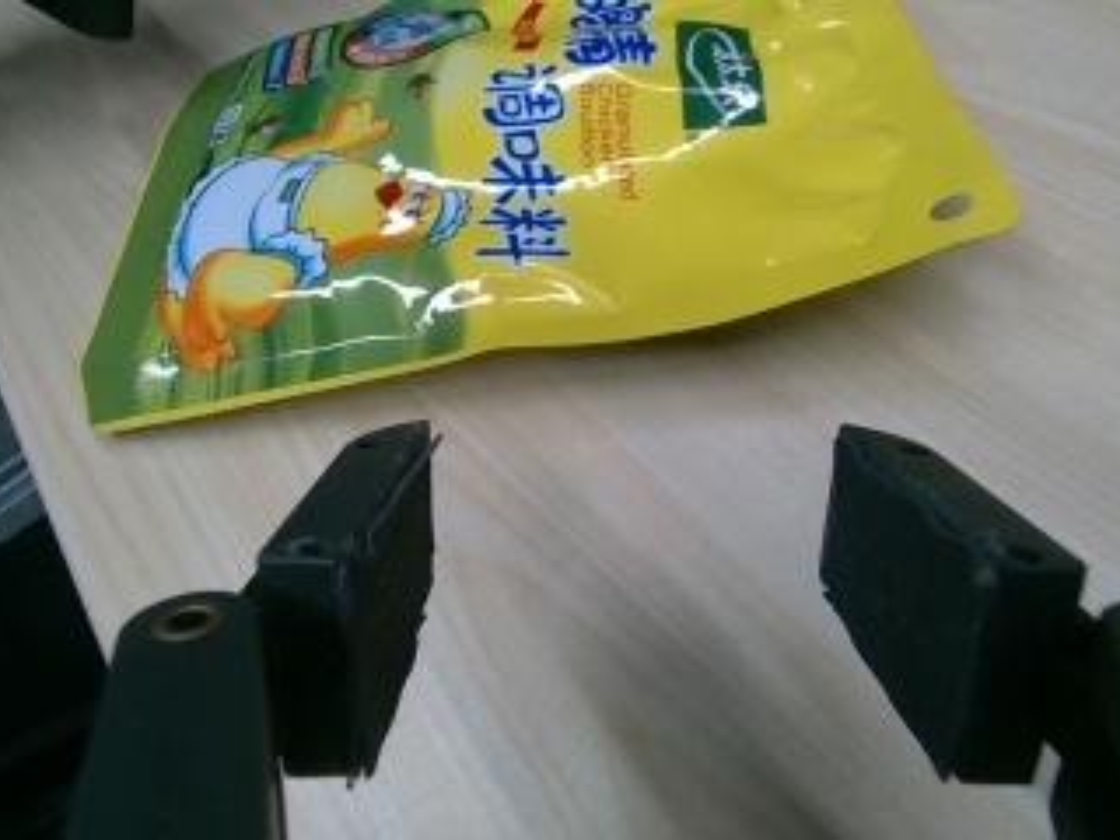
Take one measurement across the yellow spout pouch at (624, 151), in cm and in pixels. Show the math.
Physical size ≈ 20.3 cm
Opposite edges: (126, 240), (949, 94)
Size in pixels = √((949 − 126)² + (240 − 94)²) = 836 px
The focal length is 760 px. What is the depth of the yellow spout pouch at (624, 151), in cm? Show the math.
Distance from the camera = focal length × physical size / size in pixels = 760 × 20.3 / 836 = 18.5 cm
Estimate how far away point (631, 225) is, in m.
0.163
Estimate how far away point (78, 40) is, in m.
0.303
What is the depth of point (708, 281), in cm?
15.0
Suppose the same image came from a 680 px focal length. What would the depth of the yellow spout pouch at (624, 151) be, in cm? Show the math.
Distance from the camera = focal length × physical size / size in pixels = 680 × 20.3 / 836 = 16.5 cm
